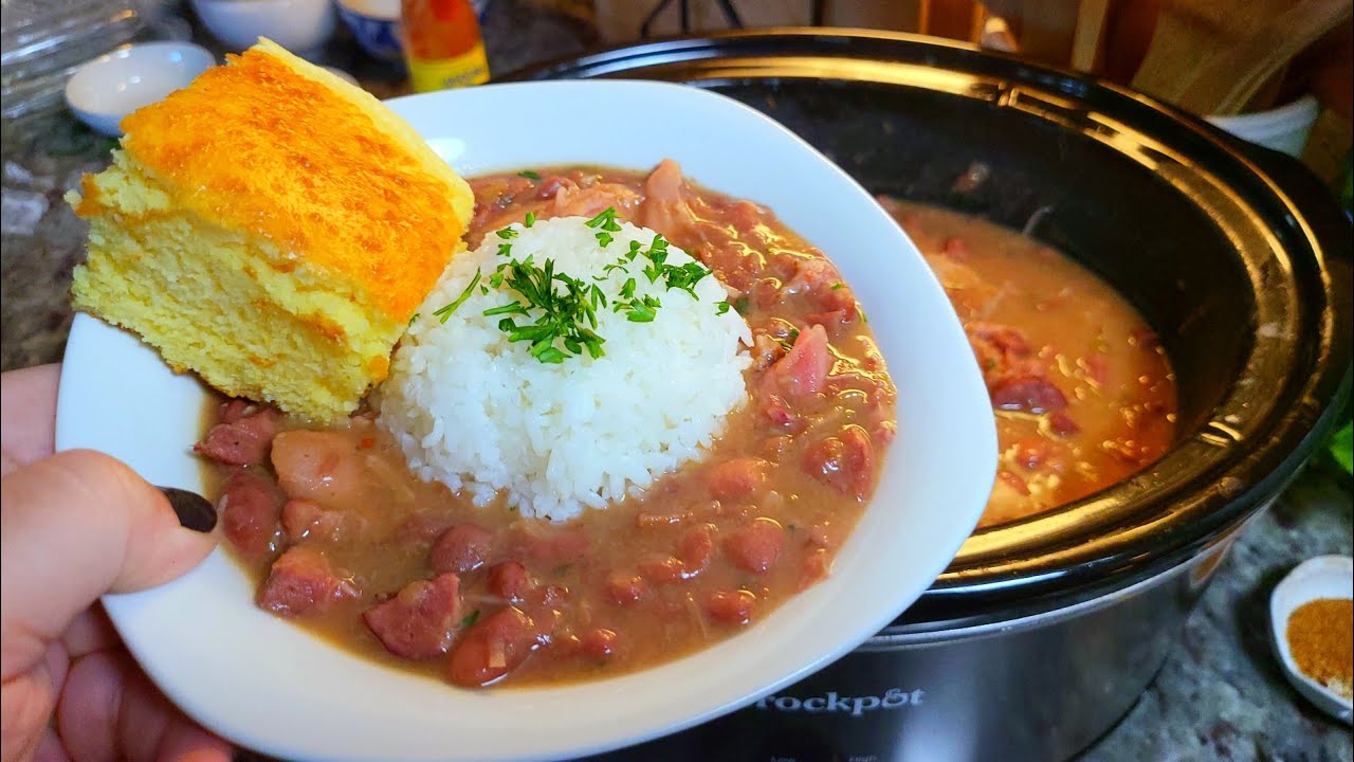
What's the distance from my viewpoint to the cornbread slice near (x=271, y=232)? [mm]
The depth is 285mm.
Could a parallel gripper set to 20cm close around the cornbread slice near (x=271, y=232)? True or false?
true
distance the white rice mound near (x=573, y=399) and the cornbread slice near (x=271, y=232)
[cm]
Looks like 7.7cm.
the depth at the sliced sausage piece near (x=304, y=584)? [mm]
278mm from the camera.
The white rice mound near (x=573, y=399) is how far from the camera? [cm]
It's roughly 30.5cm from the lens.
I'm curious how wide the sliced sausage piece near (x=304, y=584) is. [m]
That'd be about 0.019m.
